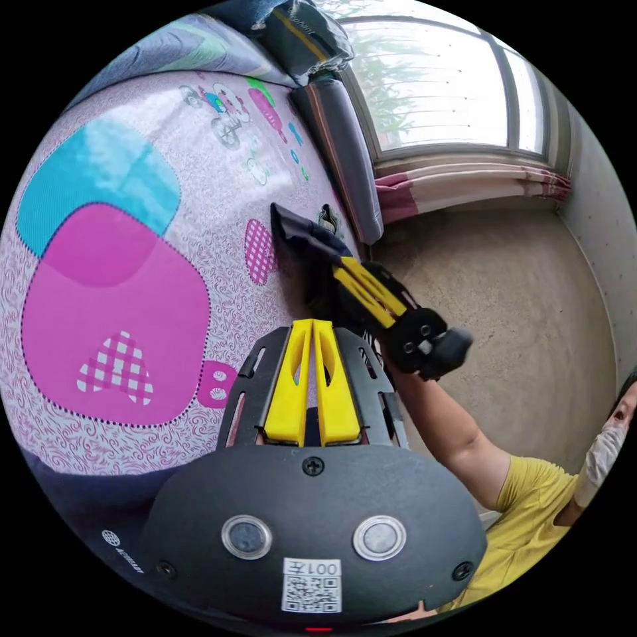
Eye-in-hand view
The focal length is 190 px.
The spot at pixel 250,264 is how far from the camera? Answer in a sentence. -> The spot at pixel 250,264 has a depth from the camera of 198 mm.
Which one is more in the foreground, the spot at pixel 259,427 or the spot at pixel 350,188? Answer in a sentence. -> Between the spot at pixel 259,427 and the spot at pixel 350,188, the one more in the foreground is the spot at pixel 259,427.
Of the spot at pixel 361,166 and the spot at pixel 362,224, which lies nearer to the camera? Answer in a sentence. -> Depth-wise, of the spot at pixel 361,166 and the spot at pixel 362,224, the nearer is the spot at pixel 361,166.
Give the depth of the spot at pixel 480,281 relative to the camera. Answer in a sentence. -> The camera is separated from the spot at pixel 480,281 by 1055 mm.
